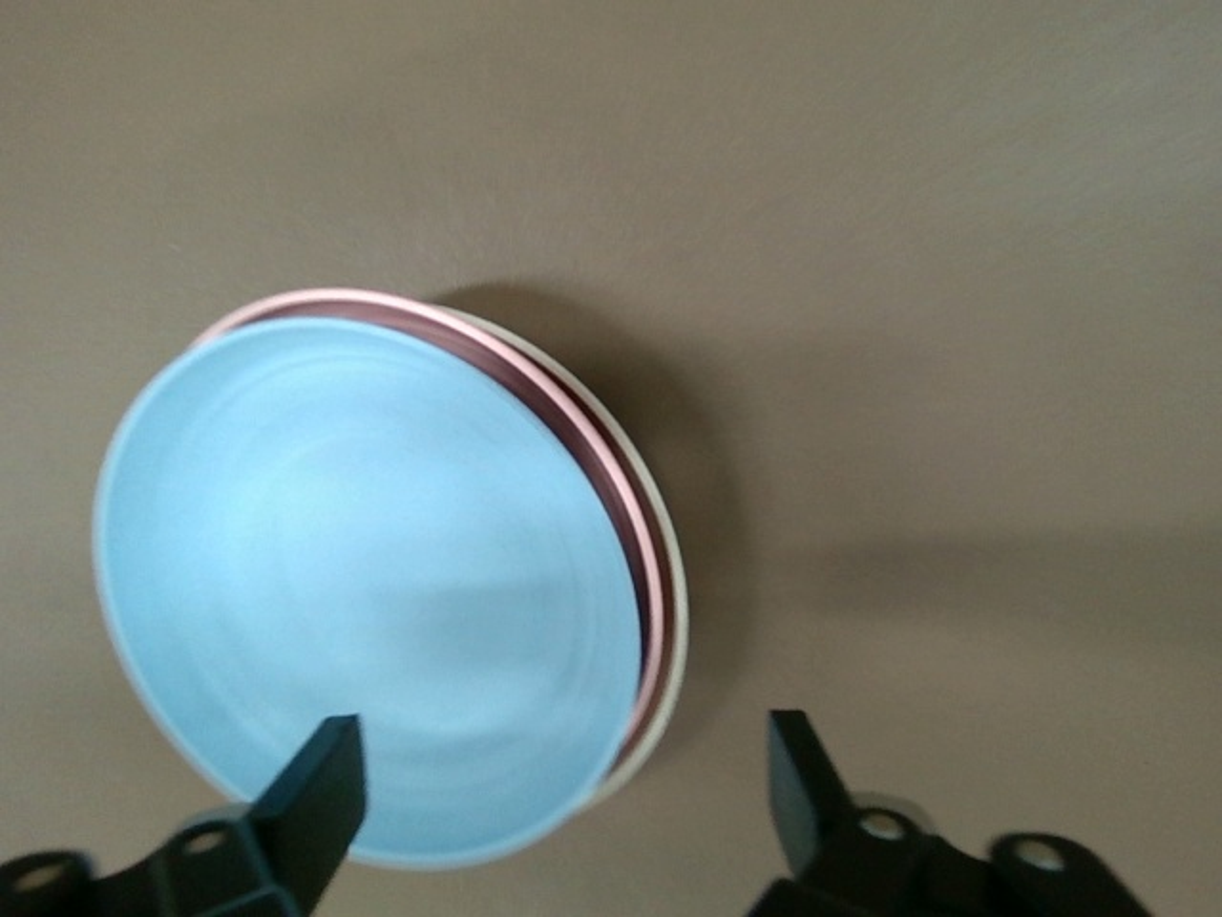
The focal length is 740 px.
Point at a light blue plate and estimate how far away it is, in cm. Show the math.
Pixel: (340, 526)
Edge pixels: (108, 459), (629, 716)
Span in pixels = √((629 - 108)² + (716 - 459)²) = 581 px
Physical span ≈ 18.6 cm
Distance = focal length · physical span / span in pixels = 740 · 18.6 / 581 = 23.7 cm
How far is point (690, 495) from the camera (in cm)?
24.7
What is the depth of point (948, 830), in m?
0.24
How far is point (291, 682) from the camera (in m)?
0.27
